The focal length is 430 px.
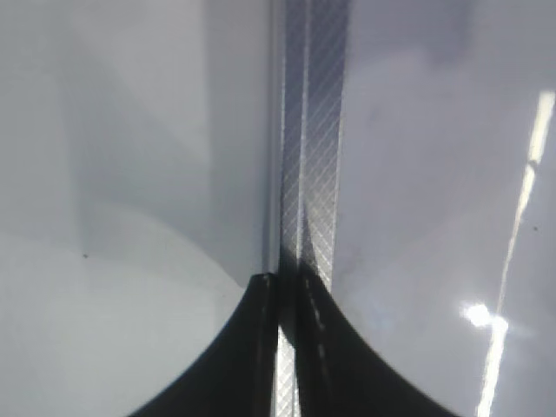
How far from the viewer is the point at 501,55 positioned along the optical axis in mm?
120

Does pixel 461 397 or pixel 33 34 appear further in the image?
pixel 461 397

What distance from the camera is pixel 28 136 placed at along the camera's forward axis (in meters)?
0.107

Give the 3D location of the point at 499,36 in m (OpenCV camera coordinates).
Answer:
(0.060, -0.043, 0.118)

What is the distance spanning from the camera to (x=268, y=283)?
0.109 meters

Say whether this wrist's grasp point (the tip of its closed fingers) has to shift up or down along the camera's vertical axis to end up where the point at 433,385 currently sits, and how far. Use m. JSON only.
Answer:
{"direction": "down", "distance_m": 0.034}

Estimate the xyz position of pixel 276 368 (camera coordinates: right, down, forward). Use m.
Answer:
(-0.001, 0.056, 0.138)

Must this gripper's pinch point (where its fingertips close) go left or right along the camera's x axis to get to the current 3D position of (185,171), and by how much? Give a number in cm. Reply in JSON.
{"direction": "left", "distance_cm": 2.8}

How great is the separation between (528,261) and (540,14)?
0.078m

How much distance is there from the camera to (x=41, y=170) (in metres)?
0.110

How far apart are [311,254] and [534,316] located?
0.298 ft

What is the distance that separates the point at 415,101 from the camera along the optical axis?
0.392ft

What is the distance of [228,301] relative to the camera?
0.134 metres

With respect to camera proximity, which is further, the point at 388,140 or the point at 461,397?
the point at 461,397

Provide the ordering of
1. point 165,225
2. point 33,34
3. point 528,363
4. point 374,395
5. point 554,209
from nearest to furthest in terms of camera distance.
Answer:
point 374,395, point 33,34, point 165,225, point 554,209, point 528,363

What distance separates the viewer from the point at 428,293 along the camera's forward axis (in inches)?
5.60

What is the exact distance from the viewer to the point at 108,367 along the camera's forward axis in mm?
133

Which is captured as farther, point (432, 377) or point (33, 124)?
point (432, 377)

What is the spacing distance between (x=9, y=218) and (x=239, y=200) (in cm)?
6.0

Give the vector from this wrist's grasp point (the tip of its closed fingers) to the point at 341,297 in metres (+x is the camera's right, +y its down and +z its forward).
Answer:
(0.017, -0.002, 0.016)

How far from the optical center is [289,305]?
126 mm

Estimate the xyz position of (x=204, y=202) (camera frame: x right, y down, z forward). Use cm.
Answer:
(-2.1, 0.3, 12.1)

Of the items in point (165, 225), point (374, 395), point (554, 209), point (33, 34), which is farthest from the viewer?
point (554, 209)

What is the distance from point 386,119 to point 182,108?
0.056 metres

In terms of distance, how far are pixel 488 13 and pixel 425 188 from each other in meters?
0.050

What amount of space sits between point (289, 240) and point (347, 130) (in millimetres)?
35

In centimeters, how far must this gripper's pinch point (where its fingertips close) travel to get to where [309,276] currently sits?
1.5
